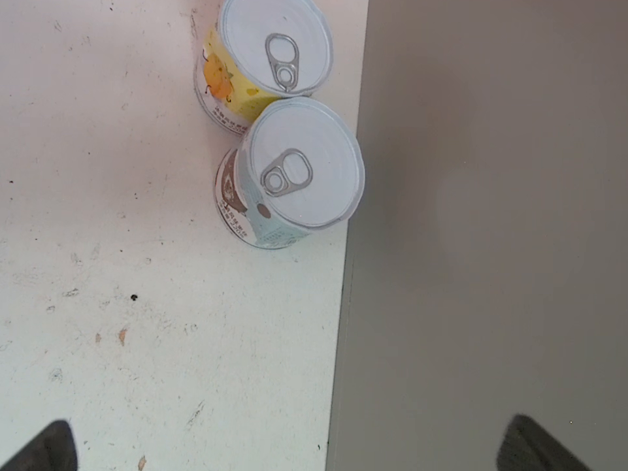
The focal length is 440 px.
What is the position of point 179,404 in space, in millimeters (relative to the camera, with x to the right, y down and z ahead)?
(-76, 87, 249)

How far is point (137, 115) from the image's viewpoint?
0.866 feet

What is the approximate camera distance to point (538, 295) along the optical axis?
0.184 metres

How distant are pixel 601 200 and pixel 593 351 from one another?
5.1 cm

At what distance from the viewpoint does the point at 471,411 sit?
0.201 m

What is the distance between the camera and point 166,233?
0.261m

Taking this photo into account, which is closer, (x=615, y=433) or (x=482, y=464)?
(x=615, y=433)

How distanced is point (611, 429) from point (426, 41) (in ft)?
0.745

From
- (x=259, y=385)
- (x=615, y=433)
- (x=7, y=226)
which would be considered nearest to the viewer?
(x=615, y=433)

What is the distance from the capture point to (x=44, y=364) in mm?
220

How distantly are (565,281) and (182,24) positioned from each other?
26.8 centimetres

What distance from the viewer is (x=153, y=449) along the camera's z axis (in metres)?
0.239

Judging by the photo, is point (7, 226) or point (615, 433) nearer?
point (615, 433)

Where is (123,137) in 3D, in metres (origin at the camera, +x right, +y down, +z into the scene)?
(-0.117, -0.057, 0.258)

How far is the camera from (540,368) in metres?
0.178

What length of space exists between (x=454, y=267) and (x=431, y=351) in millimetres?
41

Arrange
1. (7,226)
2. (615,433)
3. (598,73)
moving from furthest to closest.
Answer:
(7,226), (598,73), (615,433)

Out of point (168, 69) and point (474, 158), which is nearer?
point (474, 158)

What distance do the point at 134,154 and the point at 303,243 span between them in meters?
0.123

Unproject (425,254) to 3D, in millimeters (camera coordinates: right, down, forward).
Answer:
(60, 9, 247)

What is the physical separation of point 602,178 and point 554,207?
0.066 ft

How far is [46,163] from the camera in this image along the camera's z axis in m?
0.235

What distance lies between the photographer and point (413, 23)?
0.309 metres
